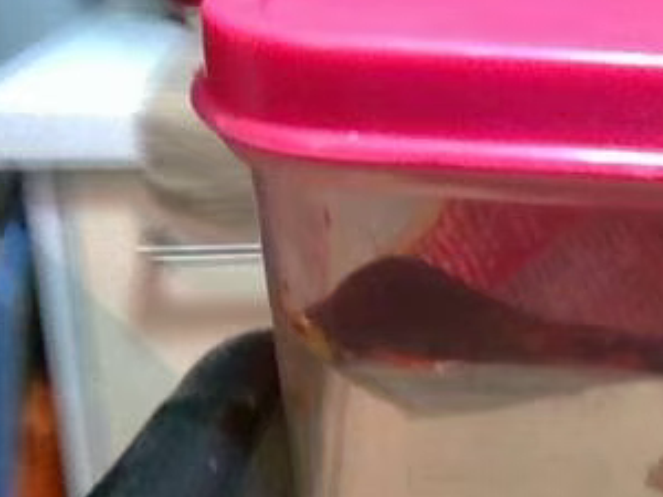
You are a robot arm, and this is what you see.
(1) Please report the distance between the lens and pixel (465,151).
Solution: 58 millimeters
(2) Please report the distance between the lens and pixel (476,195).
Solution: 60 millimeters
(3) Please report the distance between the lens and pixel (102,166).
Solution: 552 millimeters
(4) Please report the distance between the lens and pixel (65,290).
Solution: 581 millimeters
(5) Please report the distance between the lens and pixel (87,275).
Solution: 580 millimeters
